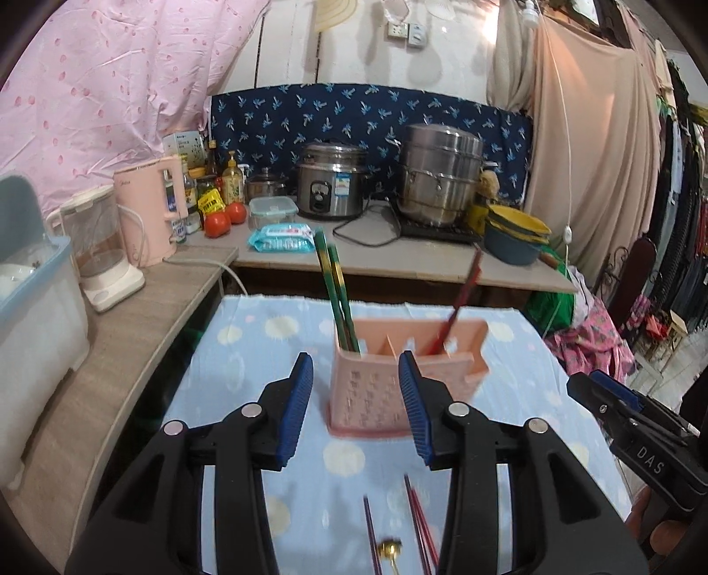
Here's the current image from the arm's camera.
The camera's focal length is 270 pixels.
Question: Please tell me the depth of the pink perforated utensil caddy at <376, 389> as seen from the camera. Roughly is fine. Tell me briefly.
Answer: Around 0.26 metres.

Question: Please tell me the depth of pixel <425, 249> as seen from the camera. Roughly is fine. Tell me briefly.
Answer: Around 0.79 metres.

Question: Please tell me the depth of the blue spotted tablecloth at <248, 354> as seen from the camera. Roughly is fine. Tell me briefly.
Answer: Around 0.40 metres.

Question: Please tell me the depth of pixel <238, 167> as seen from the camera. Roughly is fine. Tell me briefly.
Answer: Around 0.92 metres.

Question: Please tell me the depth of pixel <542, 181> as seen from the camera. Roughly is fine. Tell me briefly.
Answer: Around 0.93 metres.

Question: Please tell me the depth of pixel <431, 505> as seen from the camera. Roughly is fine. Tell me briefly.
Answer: Around 0.23 metres.

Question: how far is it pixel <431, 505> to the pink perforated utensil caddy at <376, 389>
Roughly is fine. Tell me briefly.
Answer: Roughly 0.16 metres.

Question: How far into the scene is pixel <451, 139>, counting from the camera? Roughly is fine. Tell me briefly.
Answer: 0.69 metres or so.

